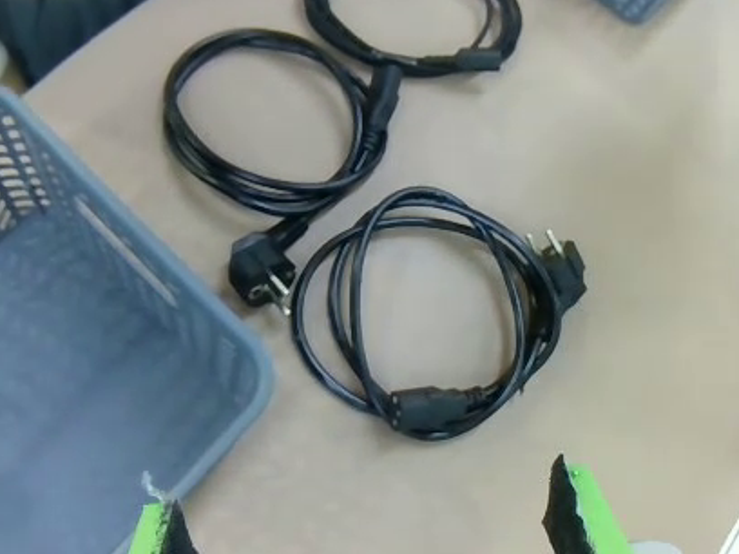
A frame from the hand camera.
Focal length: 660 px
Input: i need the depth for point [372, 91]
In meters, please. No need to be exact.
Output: 0.44 meters
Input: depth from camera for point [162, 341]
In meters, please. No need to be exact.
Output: 0.39 meters
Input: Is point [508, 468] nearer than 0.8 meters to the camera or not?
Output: yes
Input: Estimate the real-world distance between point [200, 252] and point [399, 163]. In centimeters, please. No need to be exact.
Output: 15 centimeters
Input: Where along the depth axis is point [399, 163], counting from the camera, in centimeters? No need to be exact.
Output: 46 centimeters
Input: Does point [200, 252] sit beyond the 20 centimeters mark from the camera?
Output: yes
